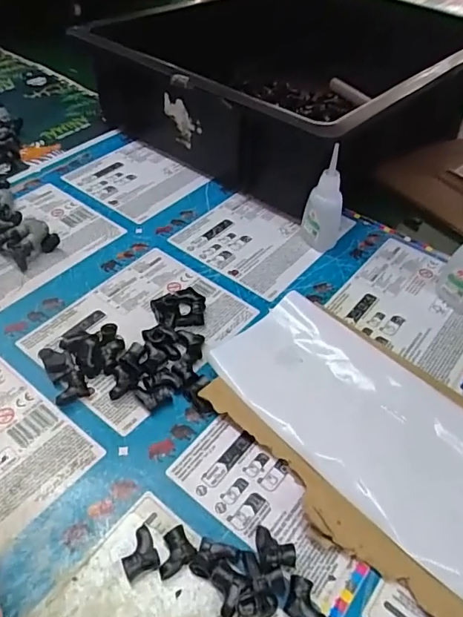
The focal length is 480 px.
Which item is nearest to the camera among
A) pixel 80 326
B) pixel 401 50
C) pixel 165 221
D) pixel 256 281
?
pixel 80 326

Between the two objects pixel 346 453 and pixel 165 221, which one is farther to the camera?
pixel 165 221

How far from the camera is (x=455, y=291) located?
353mm

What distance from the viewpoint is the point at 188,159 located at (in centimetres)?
47.6

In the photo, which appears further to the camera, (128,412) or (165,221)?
(165,221)

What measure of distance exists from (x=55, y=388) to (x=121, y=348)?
0.05 m

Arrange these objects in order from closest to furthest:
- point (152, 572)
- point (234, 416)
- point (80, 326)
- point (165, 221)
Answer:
1. point (152, 572)
2. point (234, 416)
3. point (80, 326)
4. point (165, 221)

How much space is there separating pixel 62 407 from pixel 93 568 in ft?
0.31

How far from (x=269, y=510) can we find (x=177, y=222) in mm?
256

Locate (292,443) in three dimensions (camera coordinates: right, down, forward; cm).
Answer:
(3.5, 7.7, 27.6)

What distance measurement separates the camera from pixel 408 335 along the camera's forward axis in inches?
13.50

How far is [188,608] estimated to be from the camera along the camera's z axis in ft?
0.74

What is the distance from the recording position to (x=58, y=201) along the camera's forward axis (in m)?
0.44

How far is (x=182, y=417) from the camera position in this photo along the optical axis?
29.2 cm

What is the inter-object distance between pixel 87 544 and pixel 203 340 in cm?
13.9

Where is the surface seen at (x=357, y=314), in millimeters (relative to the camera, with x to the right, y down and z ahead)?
(92, 5, 354)

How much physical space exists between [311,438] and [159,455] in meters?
0.09

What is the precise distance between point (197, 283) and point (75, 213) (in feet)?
0.46

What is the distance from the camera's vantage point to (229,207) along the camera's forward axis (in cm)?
43.9

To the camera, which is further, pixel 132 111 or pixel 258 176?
pixel 132 111

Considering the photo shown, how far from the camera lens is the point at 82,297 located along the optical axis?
0.35 meters

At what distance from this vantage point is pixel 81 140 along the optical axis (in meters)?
0.51

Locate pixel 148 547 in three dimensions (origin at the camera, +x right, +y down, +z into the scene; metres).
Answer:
(-0.040, 0.116, 0.234)
